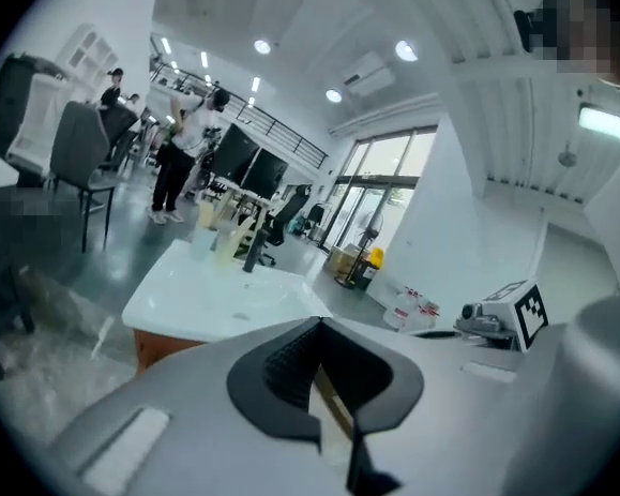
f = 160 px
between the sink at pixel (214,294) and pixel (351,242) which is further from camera pixel (351,242)
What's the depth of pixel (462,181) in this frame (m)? about 2.024 m
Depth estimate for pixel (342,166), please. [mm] about 5317 mm
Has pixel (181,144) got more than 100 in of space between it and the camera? no
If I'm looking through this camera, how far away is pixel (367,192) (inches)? about 165.9 in
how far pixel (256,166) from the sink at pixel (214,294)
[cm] about 146.5 cm
